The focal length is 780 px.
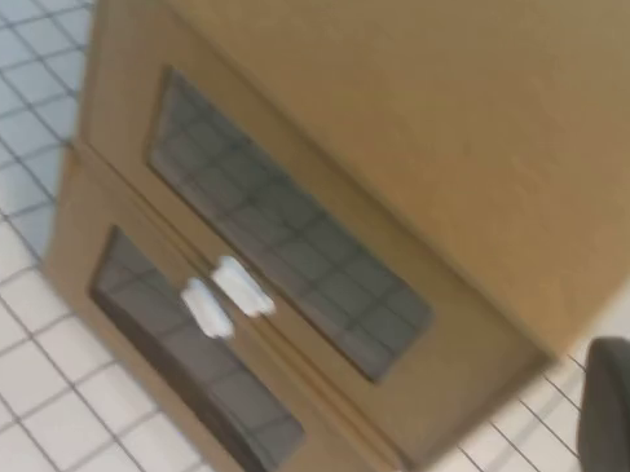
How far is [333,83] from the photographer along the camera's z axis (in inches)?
14.04

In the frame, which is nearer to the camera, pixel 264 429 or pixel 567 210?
pixel 567 210

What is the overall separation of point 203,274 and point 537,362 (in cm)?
20.3

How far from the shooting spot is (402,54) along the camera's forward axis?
384 mm

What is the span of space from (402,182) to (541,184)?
70 millimetres

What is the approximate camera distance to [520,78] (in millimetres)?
400

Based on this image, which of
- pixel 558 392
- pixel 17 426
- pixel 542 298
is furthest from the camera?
pixel 558 392

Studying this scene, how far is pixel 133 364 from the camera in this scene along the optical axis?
54.5 cm

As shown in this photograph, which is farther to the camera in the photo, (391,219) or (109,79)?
(109,79)

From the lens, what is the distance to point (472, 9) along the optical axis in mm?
426

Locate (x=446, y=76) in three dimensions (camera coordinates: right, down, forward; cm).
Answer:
(6.5, -7.8, 38.3)

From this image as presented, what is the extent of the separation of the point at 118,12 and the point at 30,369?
0.267 meters

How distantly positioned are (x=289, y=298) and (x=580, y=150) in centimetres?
16.6

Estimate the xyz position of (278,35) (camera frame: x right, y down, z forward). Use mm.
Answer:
(-17, -93, 366)

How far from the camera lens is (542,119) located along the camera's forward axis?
1.263 ft

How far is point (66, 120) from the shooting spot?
27.02 inches

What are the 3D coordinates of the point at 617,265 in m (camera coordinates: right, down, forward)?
(0.131, 0.013, 0.337)

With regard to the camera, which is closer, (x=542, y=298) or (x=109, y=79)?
(x=542, y=298)

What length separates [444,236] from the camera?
32.1cm

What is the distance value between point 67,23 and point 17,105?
0.124m

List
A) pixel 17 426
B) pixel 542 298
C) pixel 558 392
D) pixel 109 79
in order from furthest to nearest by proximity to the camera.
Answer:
1. pixel 558 392
2. pixel 17 426
3. pixel 109 79
4. pixel 542 298

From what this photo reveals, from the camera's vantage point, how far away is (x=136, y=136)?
433 millimetres

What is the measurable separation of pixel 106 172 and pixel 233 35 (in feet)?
0.488
